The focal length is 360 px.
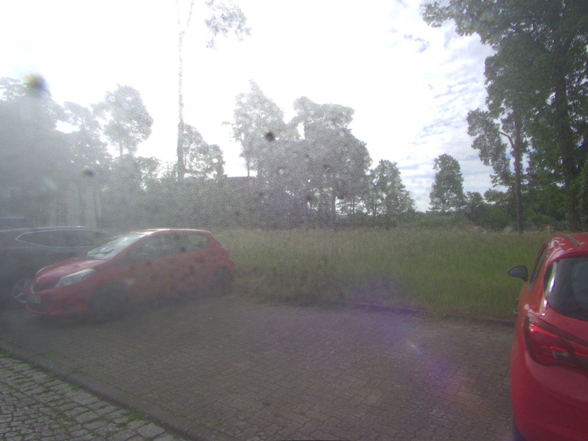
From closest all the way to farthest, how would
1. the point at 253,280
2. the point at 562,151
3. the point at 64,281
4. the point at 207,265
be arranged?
1. the point at 64,281
2. the point at 207,265
3. the point at 253,280
4. the point at 562,151

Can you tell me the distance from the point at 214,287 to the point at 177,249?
4.01 ft

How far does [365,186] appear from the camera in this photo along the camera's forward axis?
5067 centimetres

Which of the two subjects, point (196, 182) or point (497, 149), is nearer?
point (497, 149)

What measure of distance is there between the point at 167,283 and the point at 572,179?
1043 inches

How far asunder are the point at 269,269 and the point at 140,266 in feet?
11.7

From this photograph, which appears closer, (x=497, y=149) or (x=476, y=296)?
(x=476, y=296)

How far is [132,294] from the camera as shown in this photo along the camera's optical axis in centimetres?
652

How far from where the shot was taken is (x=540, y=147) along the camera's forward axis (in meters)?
23.7

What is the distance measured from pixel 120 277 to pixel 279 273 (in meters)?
3.62

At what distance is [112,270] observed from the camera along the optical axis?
6.27 m

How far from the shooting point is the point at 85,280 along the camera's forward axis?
234 inches

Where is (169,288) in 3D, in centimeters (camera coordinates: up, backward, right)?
(-126, -708, -240)

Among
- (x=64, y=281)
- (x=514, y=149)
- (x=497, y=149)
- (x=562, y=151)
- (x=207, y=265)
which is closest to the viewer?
(x=64, y=281)

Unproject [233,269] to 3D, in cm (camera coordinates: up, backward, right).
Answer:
(-112, -850, -140)

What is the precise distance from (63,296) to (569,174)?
28415 millimetres

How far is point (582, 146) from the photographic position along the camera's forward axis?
2165cm

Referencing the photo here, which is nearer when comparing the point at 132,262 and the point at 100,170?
the point at 132,262

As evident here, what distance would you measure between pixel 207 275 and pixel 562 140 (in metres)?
25.2

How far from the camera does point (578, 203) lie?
22.8 m

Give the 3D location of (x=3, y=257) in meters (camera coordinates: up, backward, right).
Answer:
(-0.69, -7.25, -5.61)

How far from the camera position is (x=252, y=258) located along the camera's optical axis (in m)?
10.4

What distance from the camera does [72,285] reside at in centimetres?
584
